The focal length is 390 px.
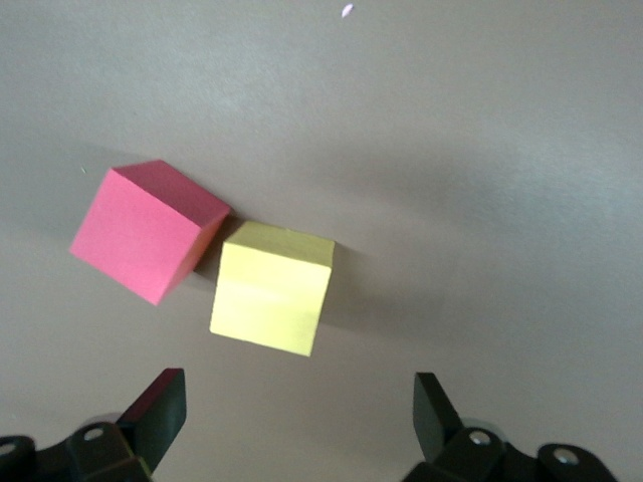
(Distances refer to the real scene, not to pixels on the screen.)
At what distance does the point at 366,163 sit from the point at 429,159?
42 mm

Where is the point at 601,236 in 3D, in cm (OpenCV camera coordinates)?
(19.5, -0.6, 27.2)

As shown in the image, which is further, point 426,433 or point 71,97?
point 71,97

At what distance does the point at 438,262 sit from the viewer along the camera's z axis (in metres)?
0.282

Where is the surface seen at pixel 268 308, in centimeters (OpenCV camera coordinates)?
(-3.3, 3.8, 23.3)

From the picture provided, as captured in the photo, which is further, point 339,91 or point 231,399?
point 231,399

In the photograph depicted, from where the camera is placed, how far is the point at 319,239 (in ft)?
0.897

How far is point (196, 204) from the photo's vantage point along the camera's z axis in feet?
0.801

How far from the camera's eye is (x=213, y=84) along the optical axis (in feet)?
0.829

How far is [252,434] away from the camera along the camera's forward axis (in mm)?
332

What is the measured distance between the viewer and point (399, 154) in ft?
0.856

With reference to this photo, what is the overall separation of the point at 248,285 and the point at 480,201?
0.166 meters

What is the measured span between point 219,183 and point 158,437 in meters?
0.181

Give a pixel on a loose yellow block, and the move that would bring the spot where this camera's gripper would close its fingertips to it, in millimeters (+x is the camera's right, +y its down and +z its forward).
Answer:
(271,288), offset (-21, -37, 65)

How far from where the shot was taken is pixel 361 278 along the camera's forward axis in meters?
0.287

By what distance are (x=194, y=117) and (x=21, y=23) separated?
0.393 ft

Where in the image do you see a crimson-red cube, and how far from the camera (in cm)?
(147,234), 22.3 cm

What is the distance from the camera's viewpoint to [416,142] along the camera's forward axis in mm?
258
